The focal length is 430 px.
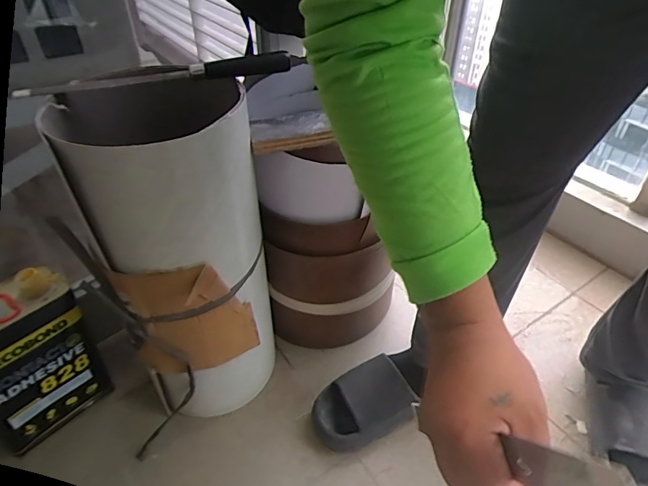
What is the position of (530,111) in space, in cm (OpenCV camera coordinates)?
(21.7, -13.9, 45.1)

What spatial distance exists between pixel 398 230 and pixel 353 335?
1.856ft

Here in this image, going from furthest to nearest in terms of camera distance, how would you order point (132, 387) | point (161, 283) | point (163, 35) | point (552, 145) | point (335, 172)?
point (163, 35) → point (132, 387) → point (335, 172) → point (161, 283) → point (552, 145)

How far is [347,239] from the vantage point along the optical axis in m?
0.668

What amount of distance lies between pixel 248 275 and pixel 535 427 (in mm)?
414

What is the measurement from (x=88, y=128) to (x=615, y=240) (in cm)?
105.1

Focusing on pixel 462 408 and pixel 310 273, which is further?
pixel 310 273

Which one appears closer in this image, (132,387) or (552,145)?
(552,145)

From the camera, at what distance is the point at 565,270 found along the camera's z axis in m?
0.967

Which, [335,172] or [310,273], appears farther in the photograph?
[310,273]

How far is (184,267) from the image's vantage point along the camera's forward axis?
51.2cm

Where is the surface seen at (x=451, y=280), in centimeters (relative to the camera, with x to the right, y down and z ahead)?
(8.9, 2.7, 30.0)

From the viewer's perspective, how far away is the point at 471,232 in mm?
311

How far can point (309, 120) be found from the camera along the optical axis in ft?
1.863

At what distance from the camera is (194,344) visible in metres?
0.585

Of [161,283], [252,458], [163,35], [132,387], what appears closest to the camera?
[161,283]

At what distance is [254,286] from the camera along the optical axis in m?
0.621

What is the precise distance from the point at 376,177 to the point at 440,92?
77 millimetres

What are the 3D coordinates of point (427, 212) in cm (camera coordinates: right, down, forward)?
(7.4, -2.2, 30.6)

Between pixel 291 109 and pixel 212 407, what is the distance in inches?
20.38

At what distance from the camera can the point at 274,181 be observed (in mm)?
588

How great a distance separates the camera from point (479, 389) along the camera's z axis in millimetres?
275

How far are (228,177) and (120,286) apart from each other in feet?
0.633
